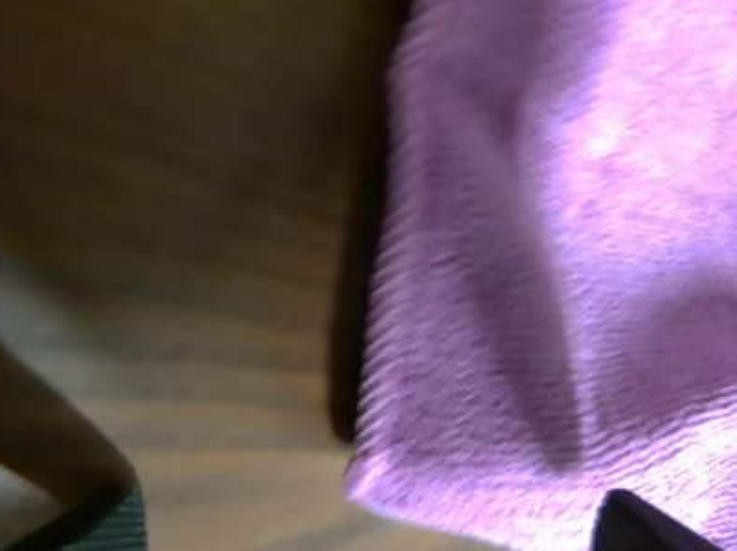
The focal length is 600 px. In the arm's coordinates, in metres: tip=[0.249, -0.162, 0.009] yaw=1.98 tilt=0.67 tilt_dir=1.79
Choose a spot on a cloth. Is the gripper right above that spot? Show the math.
Cloth: pixel (657, 331)
Where the gripper would land: (279, 432)
Offset right in the image: about 0.088 m
Offset up in the image: about -0.001 m
Image right, in the arm's axes = (cos(yaw), sin(yaw)) = (cos(1.98), sin(1.98)) = (-0.398, 0.917)
Image up, in the arm's axes = (-sin(yaw), cos(yaw)) = (-0.917, -0.398)
Move = offset right * image right + offset up * image up = 0.088 * (-0.398, 0.917) + (-0.001) * (-0.917, -0.398) = (-0.034, 0.081) m
New position = tip + move = (0.249, -0.162) + (-0.034, 0.081) = (0.215, -0.081) m
Distance to move = sqrt((-0.034)^2 + 0.081^2) = 0.088 m
Lined up (within 0.02 m)? 0.088 >= 0.02, so no
